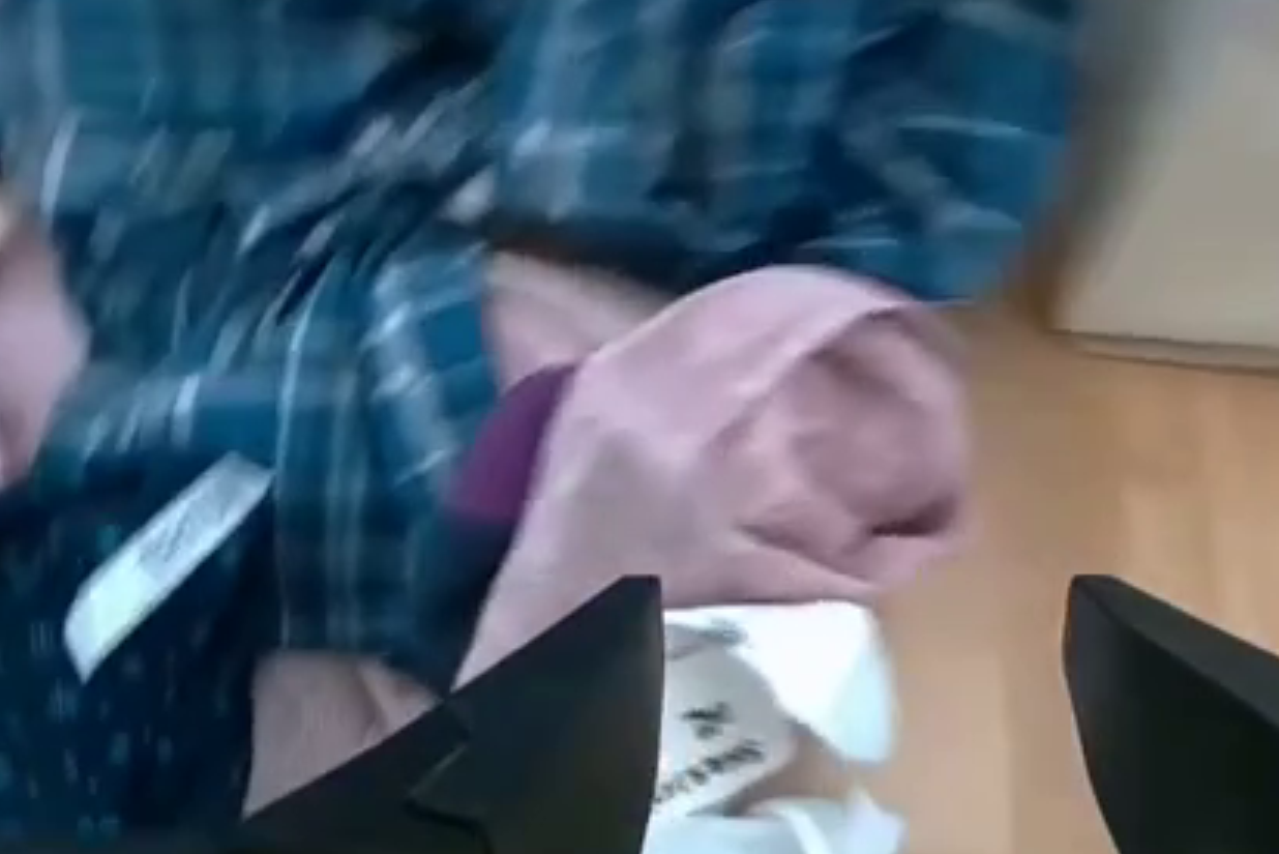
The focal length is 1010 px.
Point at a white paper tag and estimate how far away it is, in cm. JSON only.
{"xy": [203, 513], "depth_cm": 21.9}
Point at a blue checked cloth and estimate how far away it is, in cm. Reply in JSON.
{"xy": [299, 94], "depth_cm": 31.2}
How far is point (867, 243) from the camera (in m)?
0.272
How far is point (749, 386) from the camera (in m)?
0.249
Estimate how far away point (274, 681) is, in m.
0.259
